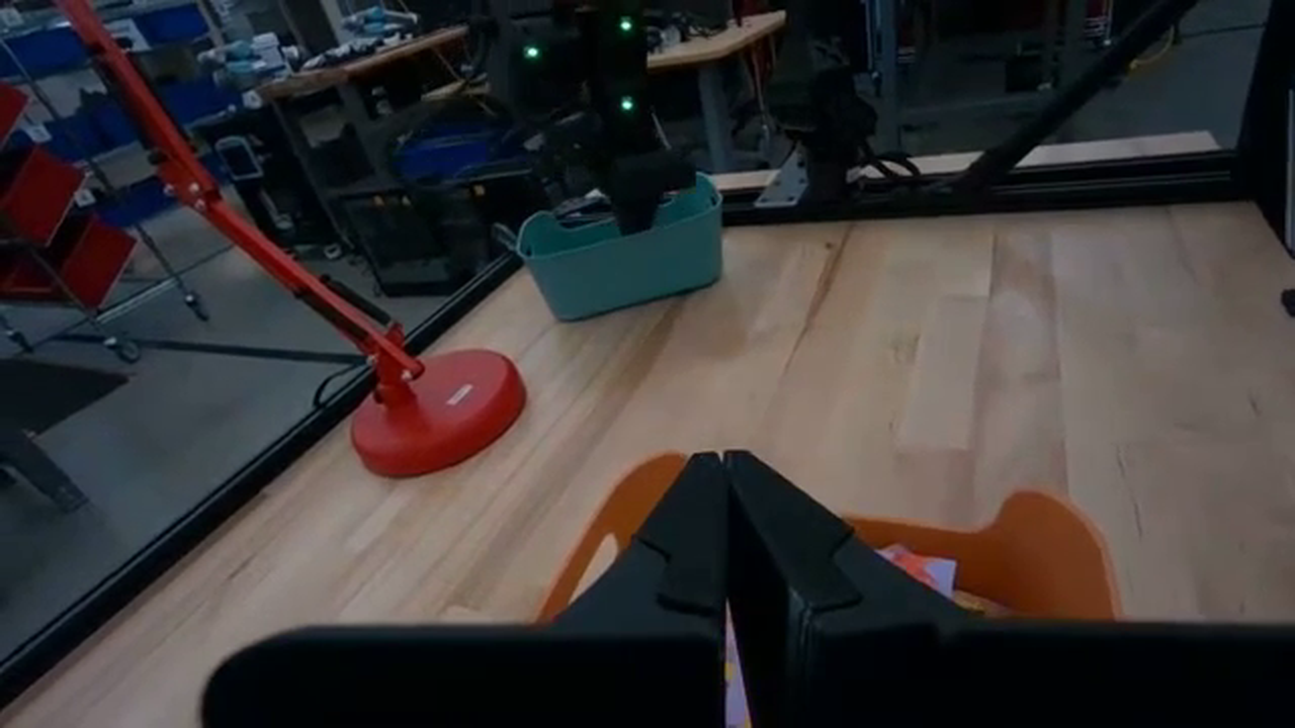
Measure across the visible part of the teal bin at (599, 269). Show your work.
Physical size: about 18.4 cm
Edge pixels: (531, 272), (720, 228)
Size in pixels = sqrt((720 - 531)^2 + (272 - 228)^2) = 194 px
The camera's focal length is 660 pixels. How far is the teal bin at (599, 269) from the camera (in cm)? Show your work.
Depth = focal length * physical size / size in pixels = 660 * 18.4 / 194 = 62.6 cm
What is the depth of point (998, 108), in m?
2.555
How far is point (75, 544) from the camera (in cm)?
204.6
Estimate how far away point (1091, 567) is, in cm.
23.6
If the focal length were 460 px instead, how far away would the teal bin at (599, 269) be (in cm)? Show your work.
Depth = focal length * physical size / size in pixels = 460 * 18.4 / 194 = 43.6 cm
